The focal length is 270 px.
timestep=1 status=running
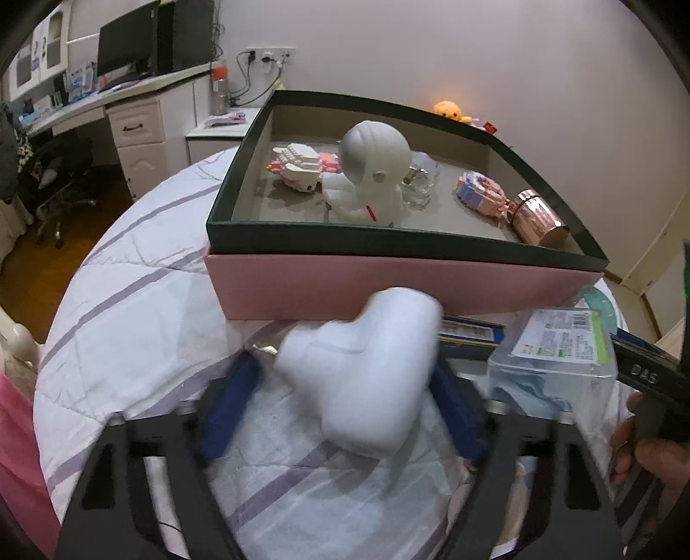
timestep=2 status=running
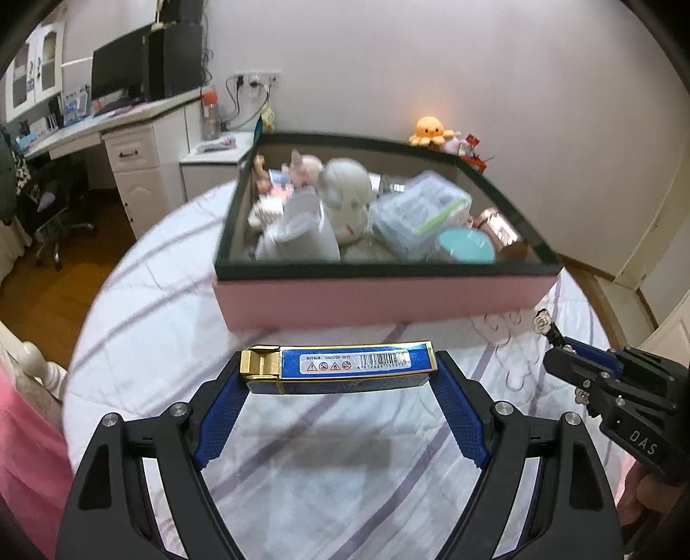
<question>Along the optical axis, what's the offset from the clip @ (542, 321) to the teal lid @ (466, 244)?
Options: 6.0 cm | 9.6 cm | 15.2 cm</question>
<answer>6.0 cm</answer>
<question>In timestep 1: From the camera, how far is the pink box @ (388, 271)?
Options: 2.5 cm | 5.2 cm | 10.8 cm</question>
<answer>10.8 cm</answer>
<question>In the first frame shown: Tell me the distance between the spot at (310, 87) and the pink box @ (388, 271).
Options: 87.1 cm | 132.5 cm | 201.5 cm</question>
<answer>132.5 cm</answer>
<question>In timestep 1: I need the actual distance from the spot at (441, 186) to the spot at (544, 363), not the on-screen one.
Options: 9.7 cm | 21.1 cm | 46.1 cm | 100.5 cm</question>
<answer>21.1 cm</answer>
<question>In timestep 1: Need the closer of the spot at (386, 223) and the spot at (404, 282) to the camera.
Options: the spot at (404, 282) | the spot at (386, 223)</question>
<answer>the spot at (404, 282)</answer>
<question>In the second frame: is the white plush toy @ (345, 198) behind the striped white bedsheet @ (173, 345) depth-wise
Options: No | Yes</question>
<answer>Yes</answer>
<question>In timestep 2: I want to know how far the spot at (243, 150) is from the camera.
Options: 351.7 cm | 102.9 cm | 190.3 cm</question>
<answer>102.9 cm</answer>
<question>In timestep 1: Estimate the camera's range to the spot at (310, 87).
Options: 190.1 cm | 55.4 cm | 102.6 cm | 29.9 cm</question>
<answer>102.6 cm</answer>
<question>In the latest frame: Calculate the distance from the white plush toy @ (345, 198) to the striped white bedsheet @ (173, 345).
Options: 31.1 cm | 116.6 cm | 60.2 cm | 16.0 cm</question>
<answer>16.0 cm</answer>
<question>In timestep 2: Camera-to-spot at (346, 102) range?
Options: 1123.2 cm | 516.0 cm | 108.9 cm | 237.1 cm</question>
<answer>108.9 cm</answer>
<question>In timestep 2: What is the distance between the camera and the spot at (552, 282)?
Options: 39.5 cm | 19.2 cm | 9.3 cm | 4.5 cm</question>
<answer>19.2 cm</answer>
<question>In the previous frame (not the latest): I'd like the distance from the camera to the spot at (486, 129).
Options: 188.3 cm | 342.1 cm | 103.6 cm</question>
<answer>103.6 cm</answer>
